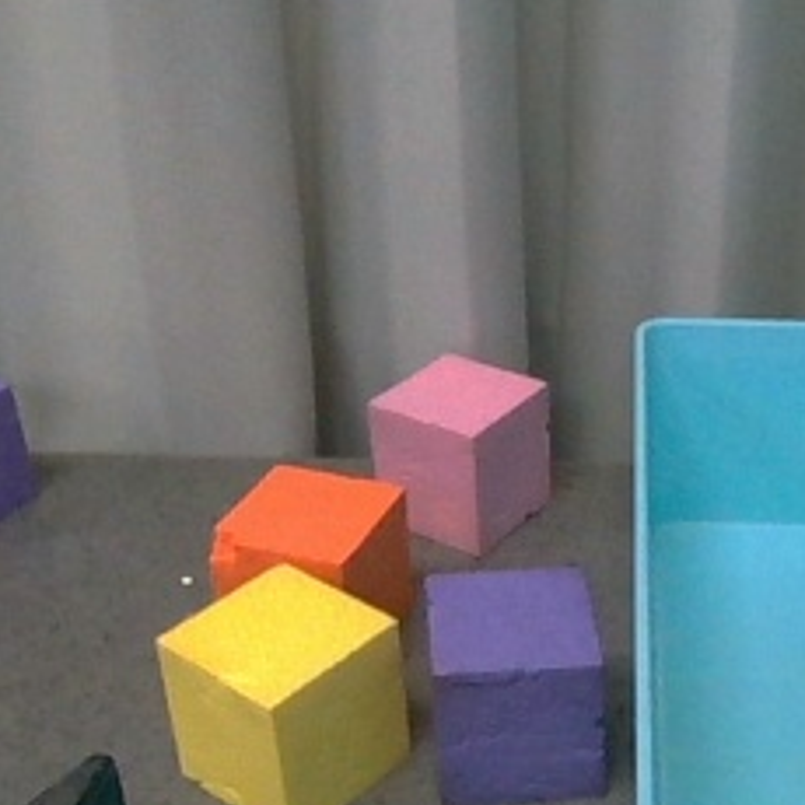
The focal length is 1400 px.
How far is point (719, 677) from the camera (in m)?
0.550
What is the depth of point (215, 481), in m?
0.691
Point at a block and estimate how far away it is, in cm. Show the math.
Position in the image: (288, 701)
Opposite edges: (228, 597), (352, 796)
Size in the image = sqrt((352 - 228)^2 + (796 - 597)^2) = 234 px
Physical size: about 8.2 cm
Depth = focal length * physical size / size in the image = 1400 * 8.2 / 234 = 49.1 cm
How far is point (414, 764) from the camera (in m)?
0.509
